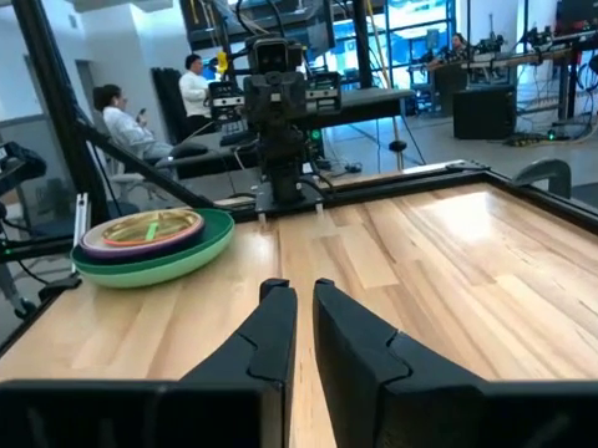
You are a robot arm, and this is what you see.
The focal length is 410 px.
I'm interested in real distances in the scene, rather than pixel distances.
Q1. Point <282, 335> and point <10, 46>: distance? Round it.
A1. 482 centimetres

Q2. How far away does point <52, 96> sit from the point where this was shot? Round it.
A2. 66 centimetres

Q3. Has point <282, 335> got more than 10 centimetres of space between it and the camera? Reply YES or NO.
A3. NO

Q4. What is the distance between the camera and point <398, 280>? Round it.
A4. 48 centimetres

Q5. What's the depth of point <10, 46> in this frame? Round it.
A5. 365 centimetres

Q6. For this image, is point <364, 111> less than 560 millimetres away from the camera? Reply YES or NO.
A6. NO

